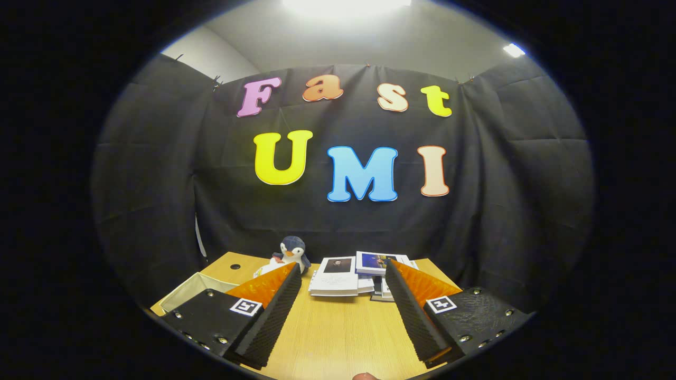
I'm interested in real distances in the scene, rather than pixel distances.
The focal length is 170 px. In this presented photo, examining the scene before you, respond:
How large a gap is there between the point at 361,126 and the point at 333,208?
51.4 centimetres

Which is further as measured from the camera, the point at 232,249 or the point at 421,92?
the point at 232,249

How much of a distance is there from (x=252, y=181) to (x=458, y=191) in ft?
3.729

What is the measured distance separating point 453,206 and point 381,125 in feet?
2.098

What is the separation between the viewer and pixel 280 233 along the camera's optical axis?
89.5cm

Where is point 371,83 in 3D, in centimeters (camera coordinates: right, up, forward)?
(16.6, 76.6, 80.5)

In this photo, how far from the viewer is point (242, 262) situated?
0.751 metres

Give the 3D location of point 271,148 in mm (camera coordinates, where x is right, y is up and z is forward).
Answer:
(-384, 302, 848)

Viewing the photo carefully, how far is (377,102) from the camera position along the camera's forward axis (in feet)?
2.675

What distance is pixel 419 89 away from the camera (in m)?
0.787

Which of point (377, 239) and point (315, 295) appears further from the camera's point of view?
point (377, 239)

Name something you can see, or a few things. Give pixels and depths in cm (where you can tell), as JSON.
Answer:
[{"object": "small plush penguin", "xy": [291, 252], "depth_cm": 64.6}, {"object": "pale open-topped box", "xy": [193, 290]}, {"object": "wooden table", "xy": [338, 326]}]

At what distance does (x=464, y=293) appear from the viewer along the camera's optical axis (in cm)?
6.7

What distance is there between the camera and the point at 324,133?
0.846m

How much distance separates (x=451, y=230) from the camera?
81.2 centimetres

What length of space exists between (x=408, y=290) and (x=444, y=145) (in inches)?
37.99

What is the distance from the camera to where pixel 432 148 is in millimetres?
810
